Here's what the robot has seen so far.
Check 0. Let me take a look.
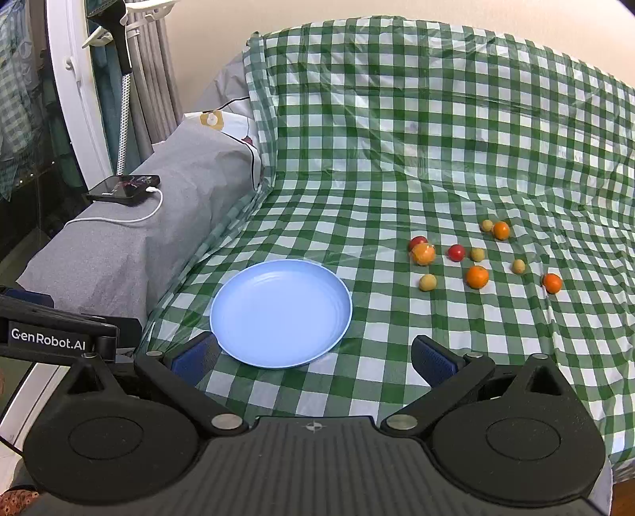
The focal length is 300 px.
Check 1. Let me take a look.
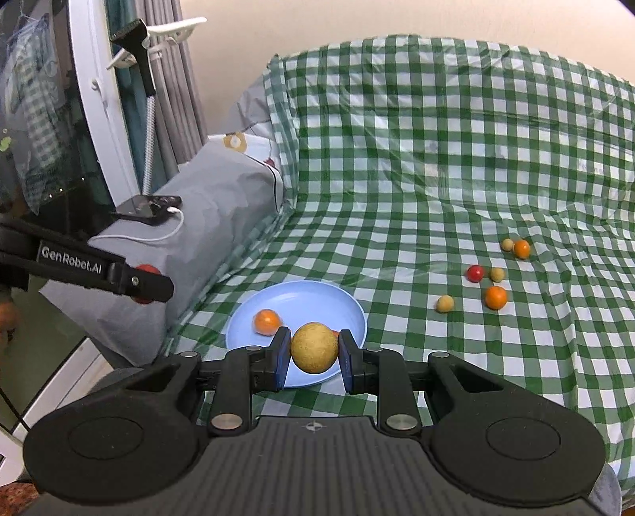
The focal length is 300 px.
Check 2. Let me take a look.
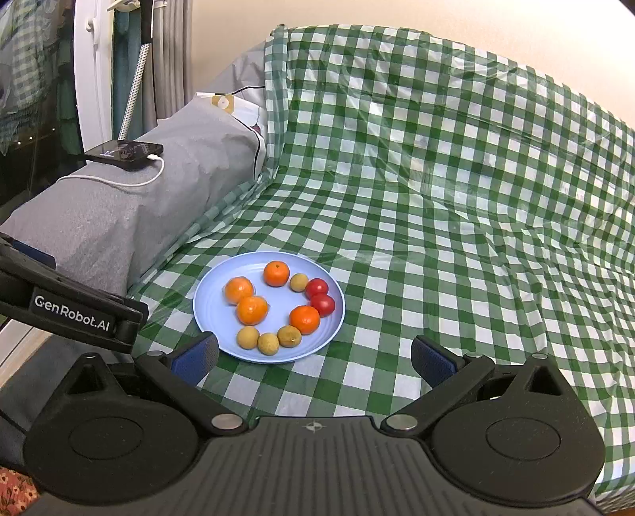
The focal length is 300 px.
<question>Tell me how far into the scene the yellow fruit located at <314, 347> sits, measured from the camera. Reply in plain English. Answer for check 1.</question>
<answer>That's 12.5 cm.</answer>
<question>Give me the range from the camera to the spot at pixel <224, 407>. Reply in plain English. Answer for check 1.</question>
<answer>Estimated at 6.3 cm.</answer>
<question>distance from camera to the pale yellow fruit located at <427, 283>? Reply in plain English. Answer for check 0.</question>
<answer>Roughly 43.3 cm.</answer>
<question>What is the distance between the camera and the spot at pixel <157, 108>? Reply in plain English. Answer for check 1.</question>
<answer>Close to 72.7 cm.</answer>
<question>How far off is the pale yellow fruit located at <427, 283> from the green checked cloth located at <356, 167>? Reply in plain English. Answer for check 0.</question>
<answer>37.5 cm or so.</answer>
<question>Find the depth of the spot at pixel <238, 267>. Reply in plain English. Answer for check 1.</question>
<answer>Roughly 55.2 cm from the viewpoint.</answer>
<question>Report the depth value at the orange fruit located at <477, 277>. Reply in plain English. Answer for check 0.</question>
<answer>Estimated at 42.3 cm.</answer>
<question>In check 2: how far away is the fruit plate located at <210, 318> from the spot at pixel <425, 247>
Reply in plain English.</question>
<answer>It's about 39.9 cm.</answer>
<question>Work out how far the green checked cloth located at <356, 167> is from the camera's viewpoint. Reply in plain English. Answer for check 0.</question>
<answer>68.8 cm or so.</answer>
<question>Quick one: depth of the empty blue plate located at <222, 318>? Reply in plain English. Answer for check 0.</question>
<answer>About 40.3 cm from the camera.</answer>
